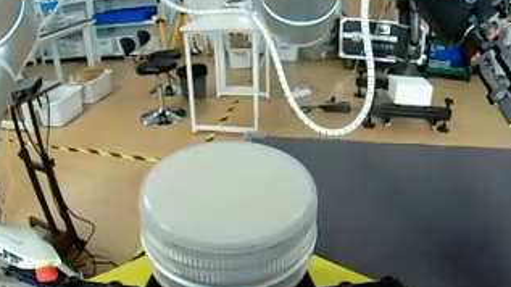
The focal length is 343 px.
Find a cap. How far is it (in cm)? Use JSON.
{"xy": [229, 219], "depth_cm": 7.3}
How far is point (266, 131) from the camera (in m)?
2.386
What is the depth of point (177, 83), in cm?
291.5
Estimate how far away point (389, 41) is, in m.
3.244
